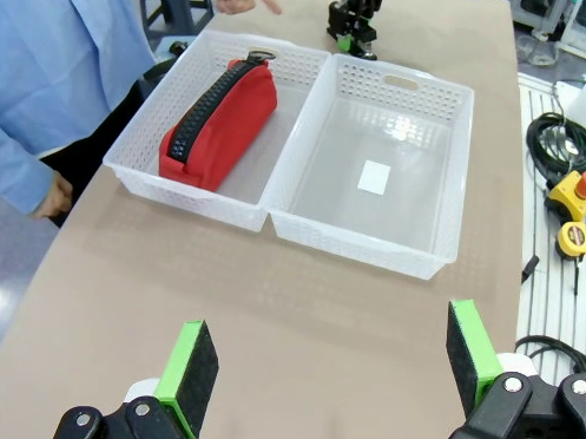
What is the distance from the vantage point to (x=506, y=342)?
0.451 meters

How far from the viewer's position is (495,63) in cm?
71.3

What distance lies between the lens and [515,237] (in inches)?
20.63

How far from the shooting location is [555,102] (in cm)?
84.8

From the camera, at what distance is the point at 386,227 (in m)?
0.529

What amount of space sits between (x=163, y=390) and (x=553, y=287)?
0.711 metres

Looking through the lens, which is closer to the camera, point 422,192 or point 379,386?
point 379,386

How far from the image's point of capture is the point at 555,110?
835 mm

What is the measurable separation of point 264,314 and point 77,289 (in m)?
0.239

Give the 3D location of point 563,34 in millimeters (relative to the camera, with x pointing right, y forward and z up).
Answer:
(1675, 2109, 1128)

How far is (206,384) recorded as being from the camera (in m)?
0.126

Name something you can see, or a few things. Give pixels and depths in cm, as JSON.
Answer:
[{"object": "labelled basket", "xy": [367, 249], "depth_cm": 46.9}, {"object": "pouch", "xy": [218, 125], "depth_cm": 51.3}]

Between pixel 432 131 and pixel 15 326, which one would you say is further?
pixel 432 131

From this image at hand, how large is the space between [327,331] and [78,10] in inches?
20.86

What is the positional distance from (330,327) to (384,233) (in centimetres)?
13.8

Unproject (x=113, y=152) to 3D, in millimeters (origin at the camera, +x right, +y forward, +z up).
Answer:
(-226, 504, 82)

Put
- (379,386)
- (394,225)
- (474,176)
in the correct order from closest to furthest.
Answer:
1. (379,386)
2. (394,225)
3. (474,176)

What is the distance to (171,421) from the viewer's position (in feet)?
0.293
